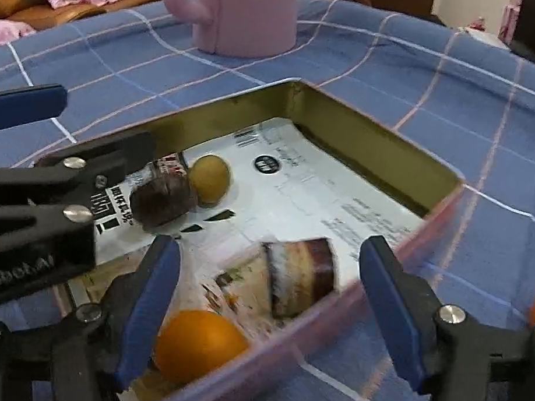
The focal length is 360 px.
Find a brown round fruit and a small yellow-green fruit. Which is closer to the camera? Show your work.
Brown round fruit: at (162, 203), depth ~ 17.7 cm
Small yellow-green fruit: at (210, 179), depth ~ 20.4 cm
Compare the depths: 17.7 < 20.4
Answer: brown round fruit
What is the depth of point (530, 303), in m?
0.15
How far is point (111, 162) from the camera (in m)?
0.12
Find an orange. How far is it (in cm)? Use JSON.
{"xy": [200, 345], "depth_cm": 11.0}
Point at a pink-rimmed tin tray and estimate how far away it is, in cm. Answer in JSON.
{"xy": [380, 150], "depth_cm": 22.4}
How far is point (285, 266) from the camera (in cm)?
14.2
